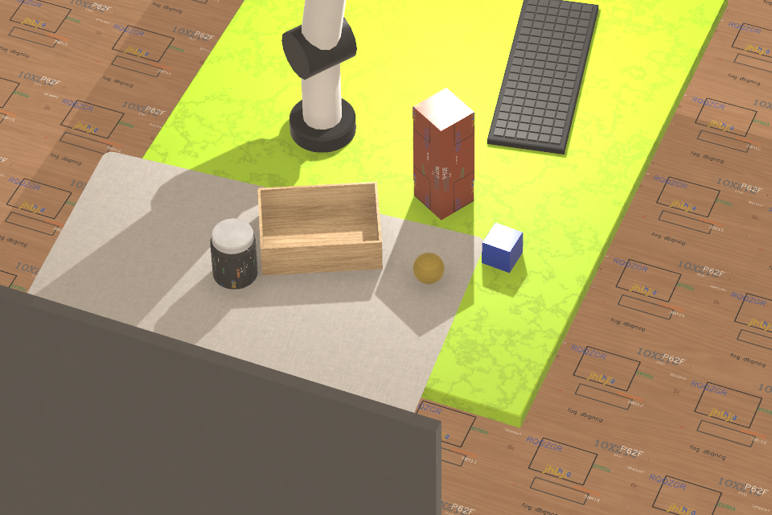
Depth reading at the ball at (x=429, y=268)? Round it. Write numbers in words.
Four hundred seventy-six centimetres.
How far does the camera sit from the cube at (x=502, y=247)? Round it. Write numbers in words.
Four hundred seventy-nine centimetres.
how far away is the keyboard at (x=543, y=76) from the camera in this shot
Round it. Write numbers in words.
Five hundred ten centimetres.
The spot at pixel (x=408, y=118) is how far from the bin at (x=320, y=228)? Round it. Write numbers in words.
Twenty-nine centimetres.
